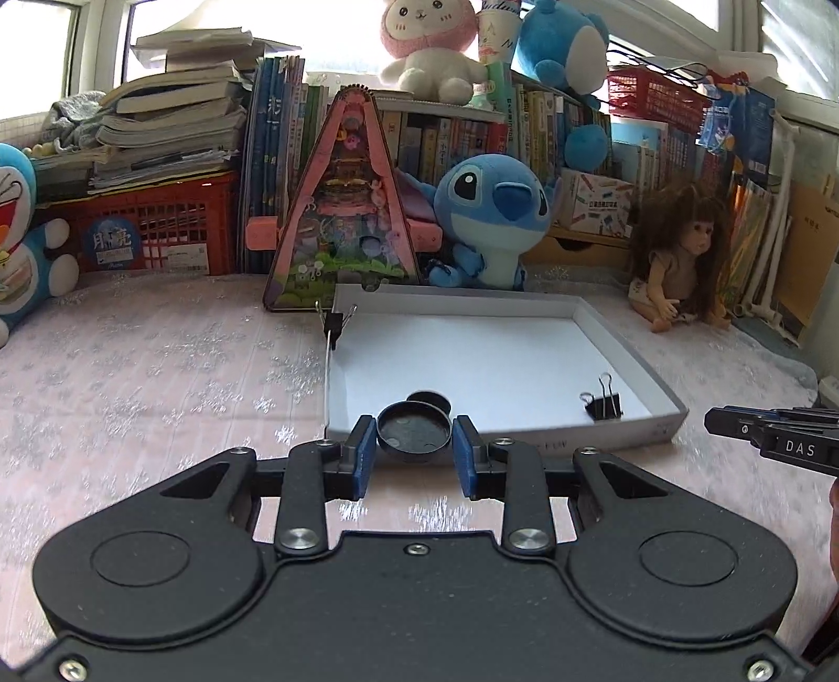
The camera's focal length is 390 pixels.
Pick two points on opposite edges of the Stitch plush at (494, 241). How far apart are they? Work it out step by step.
Real size ≈ 16.2 cm
Endpoints: (474, 156), (506, 289)
Size in pixels = sqrt((506 - 474)^2 + (289 - 156)^2) = 137 px
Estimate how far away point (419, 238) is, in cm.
45.2
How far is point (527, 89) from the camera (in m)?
0.515
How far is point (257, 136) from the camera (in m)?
0.416
